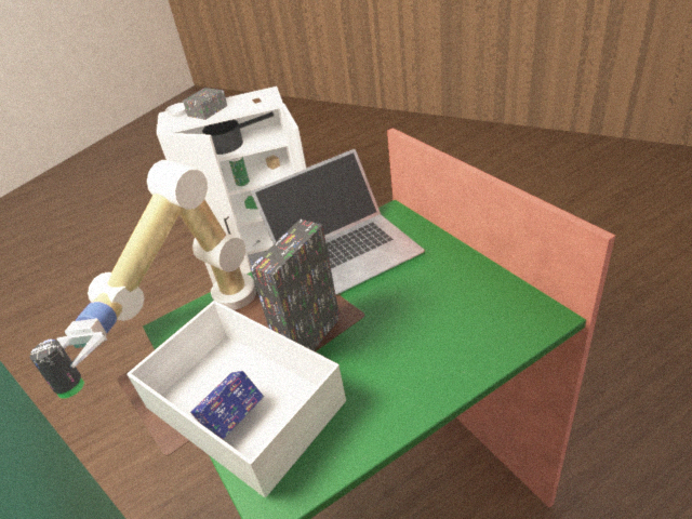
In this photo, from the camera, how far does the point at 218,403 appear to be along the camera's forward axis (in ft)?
3.589

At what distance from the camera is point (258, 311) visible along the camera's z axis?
1.423 metres

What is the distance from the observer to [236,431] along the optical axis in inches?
44.92

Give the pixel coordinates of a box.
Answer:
(227, 403)

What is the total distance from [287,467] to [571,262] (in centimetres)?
75.4

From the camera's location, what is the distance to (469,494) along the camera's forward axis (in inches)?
73.83

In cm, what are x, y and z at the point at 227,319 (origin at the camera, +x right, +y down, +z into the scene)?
(-28.7, 14.5, 130.0)

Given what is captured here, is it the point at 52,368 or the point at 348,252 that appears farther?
the point at 348,252

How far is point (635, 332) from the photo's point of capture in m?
2.330

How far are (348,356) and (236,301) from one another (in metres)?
0.350

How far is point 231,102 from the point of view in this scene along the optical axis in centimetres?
244.0

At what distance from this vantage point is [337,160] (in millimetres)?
1628

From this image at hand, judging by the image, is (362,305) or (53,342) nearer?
(53,342)

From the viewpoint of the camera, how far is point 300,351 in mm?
1161

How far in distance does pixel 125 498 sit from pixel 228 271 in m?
1.201

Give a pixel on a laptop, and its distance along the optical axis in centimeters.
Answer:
(343, 218), 163.5 centimeters

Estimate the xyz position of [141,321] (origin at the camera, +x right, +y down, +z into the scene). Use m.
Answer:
(-1.060, 0.322, 2.756)

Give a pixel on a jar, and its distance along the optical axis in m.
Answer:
[56, 369], 1.073 m

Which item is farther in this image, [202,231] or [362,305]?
[362,305]

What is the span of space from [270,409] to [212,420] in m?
0.143
